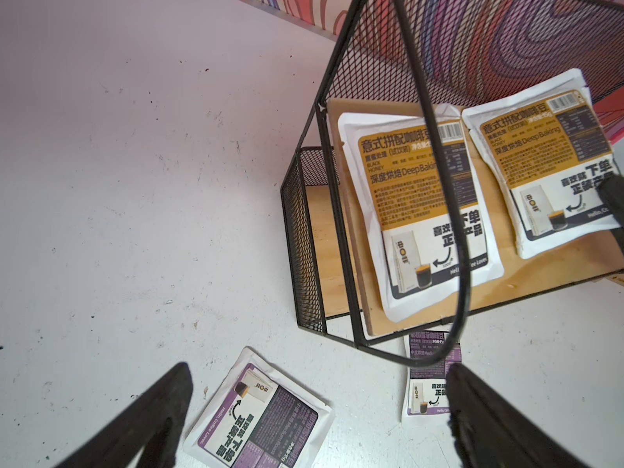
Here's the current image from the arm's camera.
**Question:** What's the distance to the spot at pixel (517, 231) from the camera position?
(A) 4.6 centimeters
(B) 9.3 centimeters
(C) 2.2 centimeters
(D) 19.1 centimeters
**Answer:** (D) 19.1 centimeters

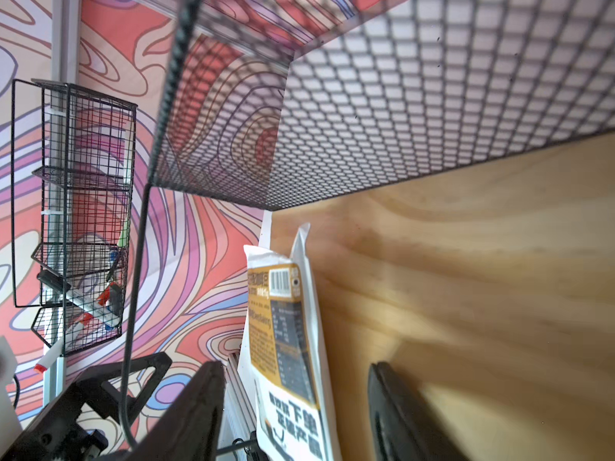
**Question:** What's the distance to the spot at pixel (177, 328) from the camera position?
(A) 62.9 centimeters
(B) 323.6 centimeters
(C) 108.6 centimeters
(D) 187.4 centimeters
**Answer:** (A) 62.9 centimeters

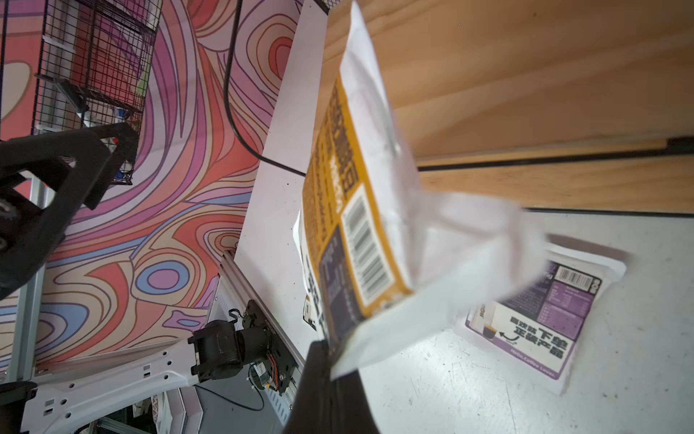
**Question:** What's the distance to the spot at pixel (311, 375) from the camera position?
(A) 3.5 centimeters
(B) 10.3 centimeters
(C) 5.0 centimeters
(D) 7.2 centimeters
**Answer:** (D) 7.2 centimeters

